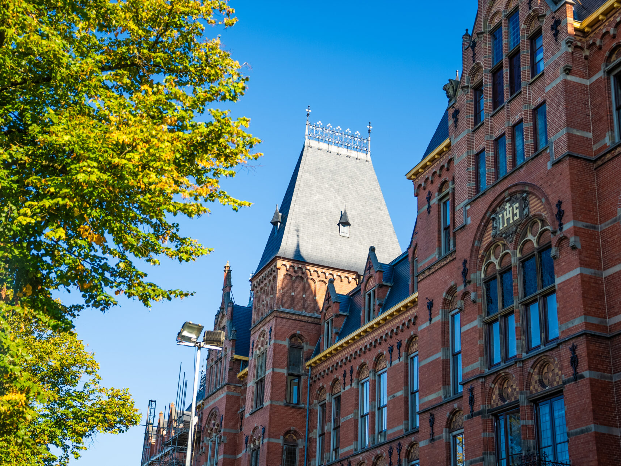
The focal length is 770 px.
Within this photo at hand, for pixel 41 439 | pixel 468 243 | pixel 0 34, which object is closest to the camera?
pixel 0 34

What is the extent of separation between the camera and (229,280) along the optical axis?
5241 cm

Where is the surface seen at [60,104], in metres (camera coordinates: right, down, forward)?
(-5.46, -2.81, 16.82)

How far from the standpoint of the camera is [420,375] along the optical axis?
2540 centimetres

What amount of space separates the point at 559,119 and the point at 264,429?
24.3m

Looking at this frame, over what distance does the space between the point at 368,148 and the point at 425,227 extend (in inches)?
950

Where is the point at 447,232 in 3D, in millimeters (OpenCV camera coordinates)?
(4592, -6, 25828)

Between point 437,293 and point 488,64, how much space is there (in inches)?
292

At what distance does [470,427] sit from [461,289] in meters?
4.16

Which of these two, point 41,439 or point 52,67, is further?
point 41,439

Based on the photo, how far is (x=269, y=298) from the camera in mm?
42016

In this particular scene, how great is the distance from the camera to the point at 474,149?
77.8ft

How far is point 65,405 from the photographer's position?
31.8 meters

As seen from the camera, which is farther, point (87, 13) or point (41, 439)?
point (41, 439)

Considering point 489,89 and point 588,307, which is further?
point 489,89

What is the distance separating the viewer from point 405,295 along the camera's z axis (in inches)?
1232

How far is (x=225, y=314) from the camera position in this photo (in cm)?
5035

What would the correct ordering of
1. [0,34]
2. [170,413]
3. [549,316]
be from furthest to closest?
[170,413] → [549,316] → [0,34]

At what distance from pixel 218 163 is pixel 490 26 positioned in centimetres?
1082

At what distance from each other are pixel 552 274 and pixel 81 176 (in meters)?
11.3

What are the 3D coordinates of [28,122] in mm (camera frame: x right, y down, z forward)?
(-5997, -2350, 16385)

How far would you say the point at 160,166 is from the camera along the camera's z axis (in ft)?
53.5

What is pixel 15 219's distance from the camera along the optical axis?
48.1 feet
